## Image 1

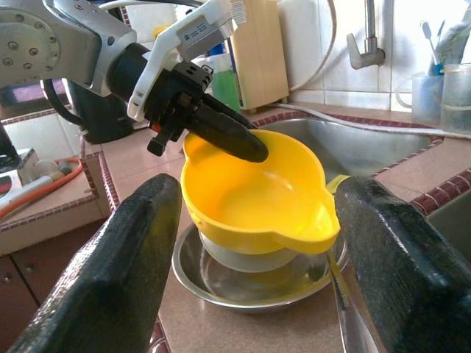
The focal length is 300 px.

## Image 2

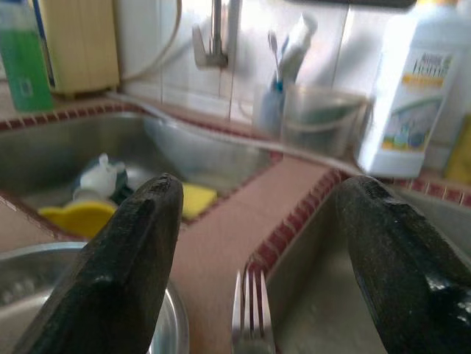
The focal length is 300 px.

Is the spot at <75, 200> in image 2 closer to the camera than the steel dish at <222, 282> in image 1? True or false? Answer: False
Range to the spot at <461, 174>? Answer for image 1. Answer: 33 cm
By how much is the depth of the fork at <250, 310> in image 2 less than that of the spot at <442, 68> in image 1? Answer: 27 cm
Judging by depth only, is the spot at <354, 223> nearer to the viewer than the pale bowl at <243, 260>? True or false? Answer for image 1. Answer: True
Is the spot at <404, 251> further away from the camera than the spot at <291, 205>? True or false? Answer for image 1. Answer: False
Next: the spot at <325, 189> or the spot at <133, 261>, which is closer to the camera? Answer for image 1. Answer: The spot at <133, 261>
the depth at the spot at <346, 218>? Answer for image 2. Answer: 9 cm
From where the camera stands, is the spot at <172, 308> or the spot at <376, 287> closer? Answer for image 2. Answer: The spot at <376, 287>
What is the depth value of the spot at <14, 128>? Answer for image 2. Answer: 48 cm
